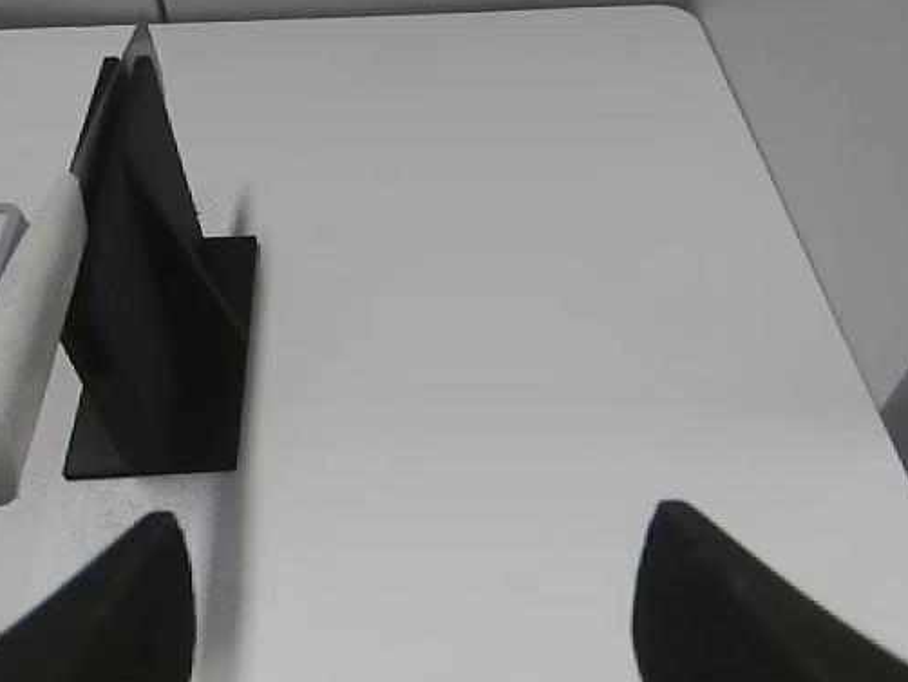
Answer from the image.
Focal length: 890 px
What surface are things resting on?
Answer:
A plain white tabletop
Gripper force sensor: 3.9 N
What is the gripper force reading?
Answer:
3.9 N
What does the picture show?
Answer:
A mostly empty white surface with a black angular stand-like object and a pale rounded bar at the left, and two dark gripper fingers at the bottom edge.
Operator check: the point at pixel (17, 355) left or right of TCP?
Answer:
left
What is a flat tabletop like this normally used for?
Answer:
Putting things on
